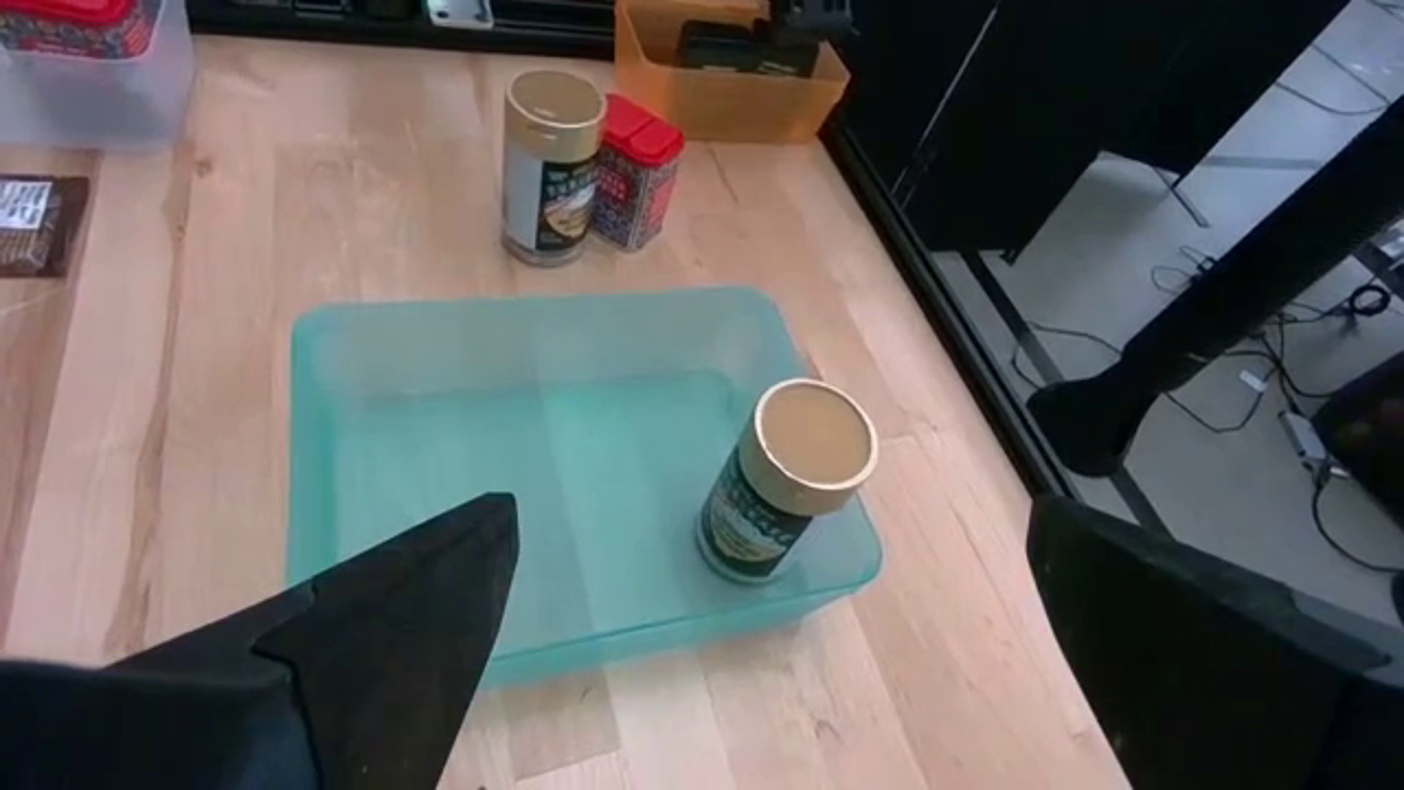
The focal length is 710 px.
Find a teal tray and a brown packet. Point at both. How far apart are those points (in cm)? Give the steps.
Teal tray: pixel (567, 402), depth ≈ 42.2 cm
Brown packet: pixel (40, 198), depth ≈ 40.7 cm
Gap in the image plane ≈ 32.4 cm
Depth gap = 42.2 - 40.7 = 1.5 cm
Total distance = sqrt(gap in the image plane^2 + depth gap^2) = sqrt(32.4^2 + 1.5^2) = 32.4 cm
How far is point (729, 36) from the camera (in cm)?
55.3
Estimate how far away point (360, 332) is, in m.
0.35
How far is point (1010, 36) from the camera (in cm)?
141.2
